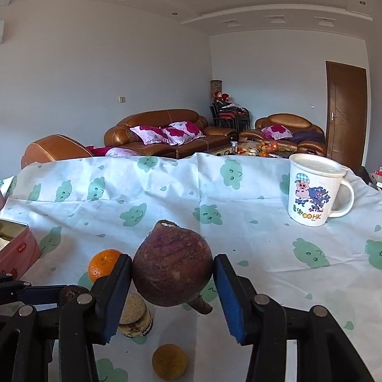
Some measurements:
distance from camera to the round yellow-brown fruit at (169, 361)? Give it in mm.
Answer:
115
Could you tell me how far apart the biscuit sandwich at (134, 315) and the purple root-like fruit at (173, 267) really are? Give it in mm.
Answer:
78
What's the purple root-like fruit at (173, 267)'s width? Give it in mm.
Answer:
44
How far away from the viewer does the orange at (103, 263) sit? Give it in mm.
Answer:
193
